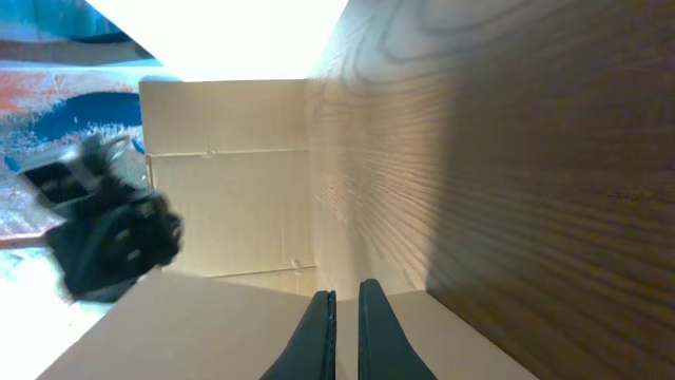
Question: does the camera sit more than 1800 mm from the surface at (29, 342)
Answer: no

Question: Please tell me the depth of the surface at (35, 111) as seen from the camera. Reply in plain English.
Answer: From the viewpoint of this photo, the surface at (35, 111) is 94.4 cm away.

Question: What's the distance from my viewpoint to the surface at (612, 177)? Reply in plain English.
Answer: From where the picture was taken, the surface at (612, 177) is about 13.3 cm away.

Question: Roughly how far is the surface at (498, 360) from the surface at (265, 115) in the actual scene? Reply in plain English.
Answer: From the surface at (498, 360) to the surface at (265, 115) it is 96.2 cm.

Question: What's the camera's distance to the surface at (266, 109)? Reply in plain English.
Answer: The surface at (266, 109) appears at a camera distance of 104.9 cm.

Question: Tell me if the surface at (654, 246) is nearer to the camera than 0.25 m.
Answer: yes

